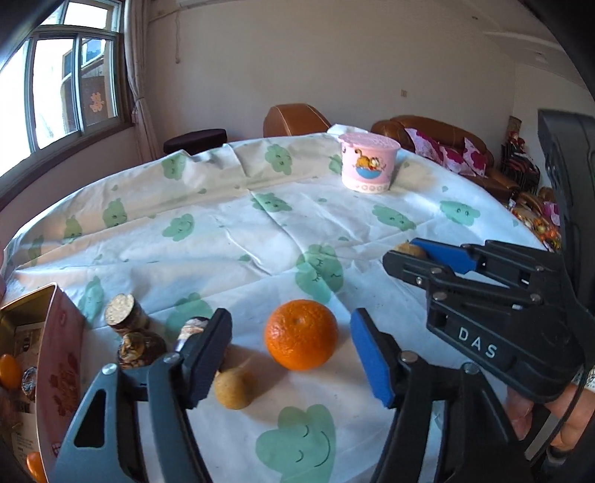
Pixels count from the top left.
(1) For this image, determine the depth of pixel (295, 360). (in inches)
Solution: About 4.8 inches
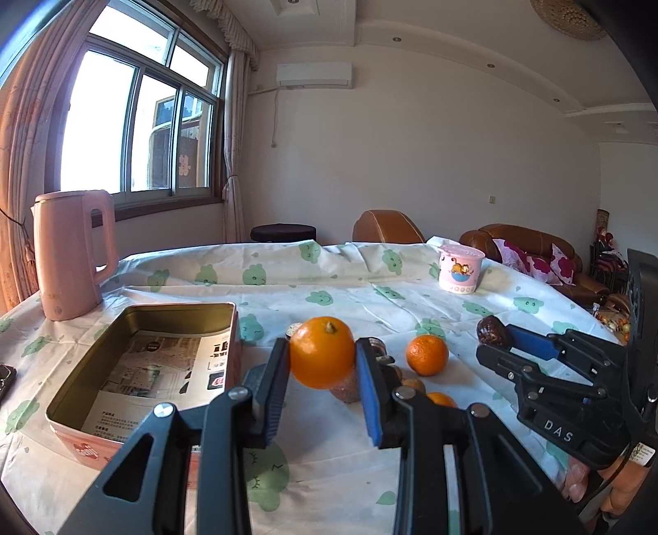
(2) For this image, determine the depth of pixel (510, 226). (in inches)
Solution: About 84.6 inches
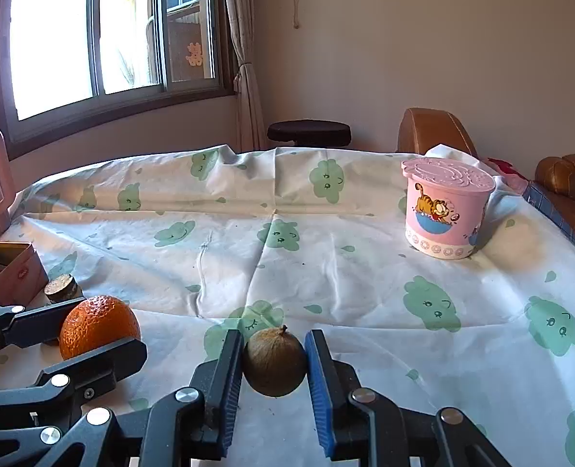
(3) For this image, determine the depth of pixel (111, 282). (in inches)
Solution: About 9.7 inches
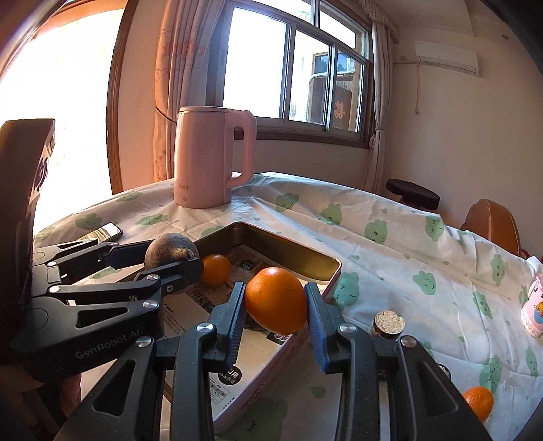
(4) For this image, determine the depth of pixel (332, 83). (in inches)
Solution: About 56.1 inches
